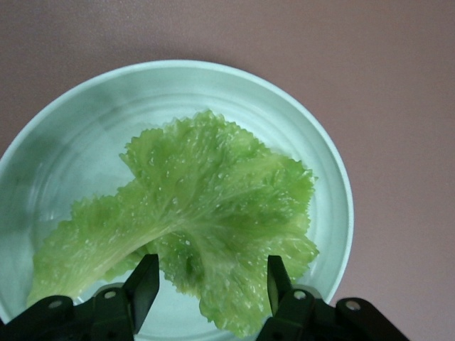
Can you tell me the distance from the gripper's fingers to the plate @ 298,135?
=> about 4 in
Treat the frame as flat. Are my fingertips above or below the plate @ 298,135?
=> below
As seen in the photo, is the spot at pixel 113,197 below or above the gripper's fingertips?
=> above
